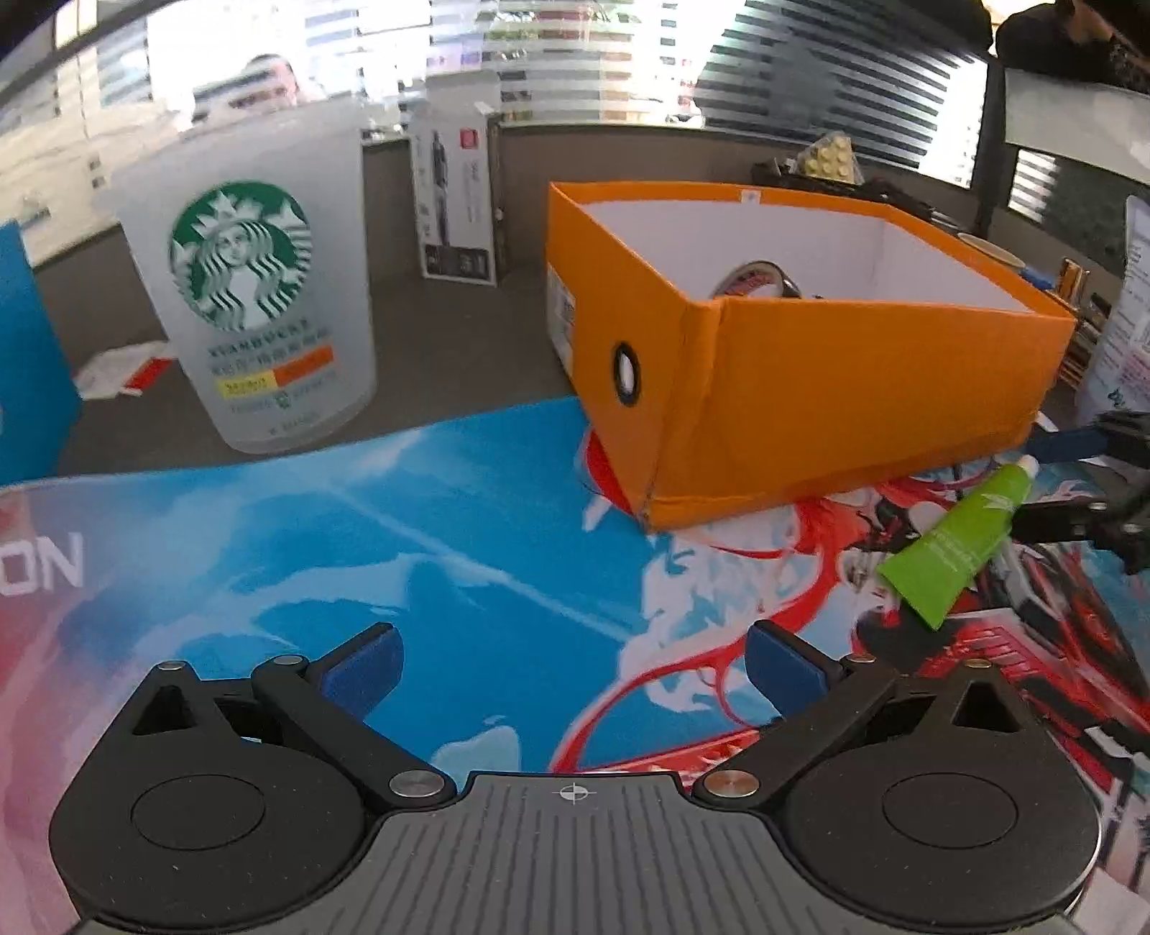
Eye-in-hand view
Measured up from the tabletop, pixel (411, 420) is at 0 millimetres.
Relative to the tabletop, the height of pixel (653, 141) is 117 millimetres.
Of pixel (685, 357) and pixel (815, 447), pixel (815, 447) is lower.
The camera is 168 millimetres above the tabletop.
